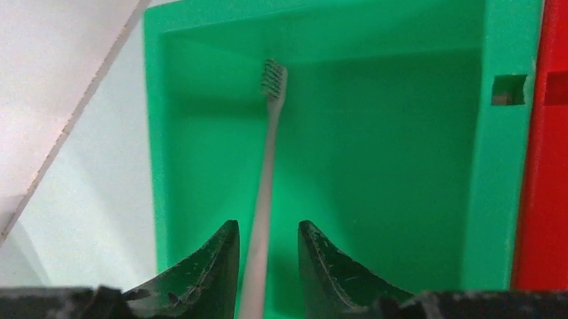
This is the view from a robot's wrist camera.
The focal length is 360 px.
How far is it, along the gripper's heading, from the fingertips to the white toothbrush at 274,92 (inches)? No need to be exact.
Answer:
3 inches
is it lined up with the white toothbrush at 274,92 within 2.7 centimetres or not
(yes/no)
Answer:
yes
